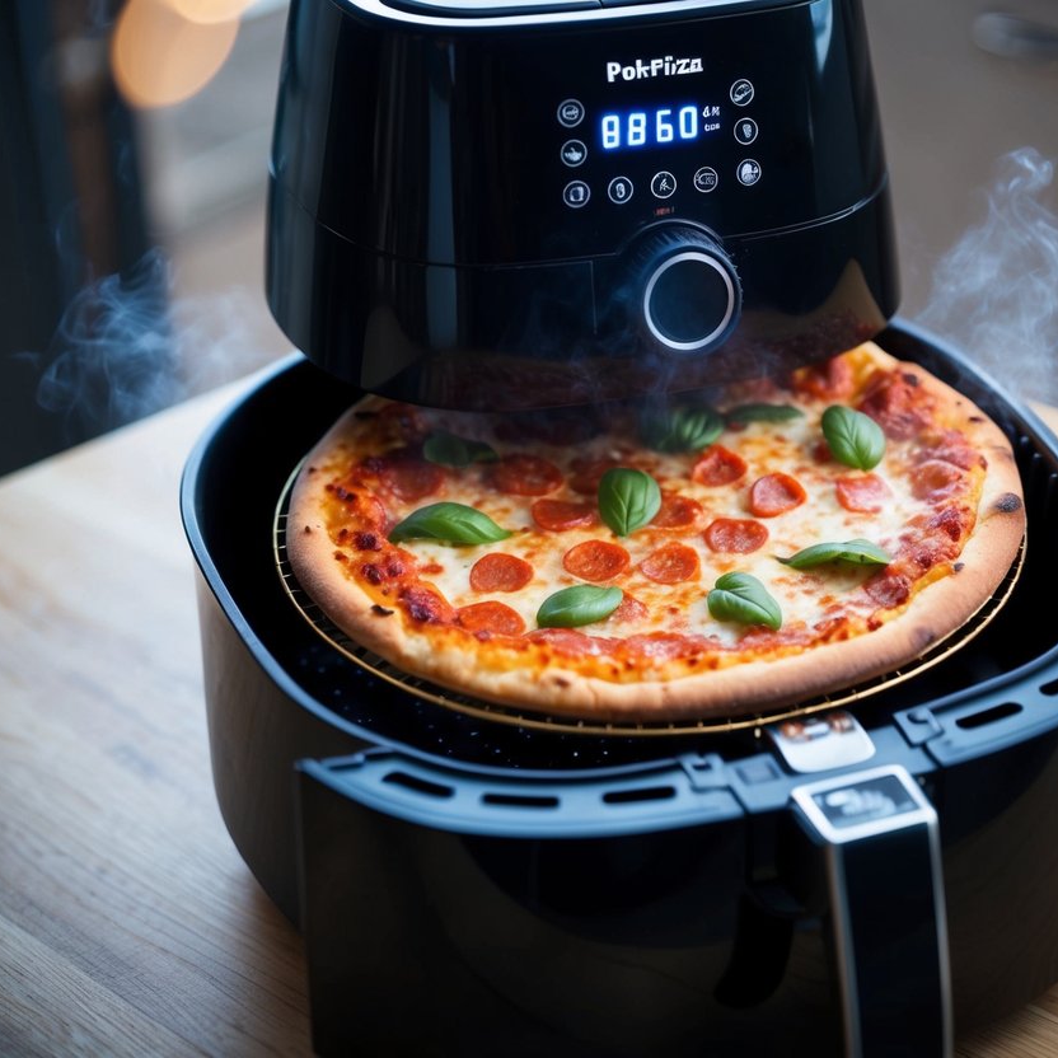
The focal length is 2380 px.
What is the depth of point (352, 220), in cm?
73.8
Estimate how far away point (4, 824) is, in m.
0.793
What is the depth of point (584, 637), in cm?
72.4
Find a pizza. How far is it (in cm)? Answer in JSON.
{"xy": [661, 542], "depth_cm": 77.3}
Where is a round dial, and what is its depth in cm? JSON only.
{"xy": [686, 290], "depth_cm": 74.8}
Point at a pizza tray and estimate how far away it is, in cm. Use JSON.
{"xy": [618, 726], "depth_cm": 68.9}
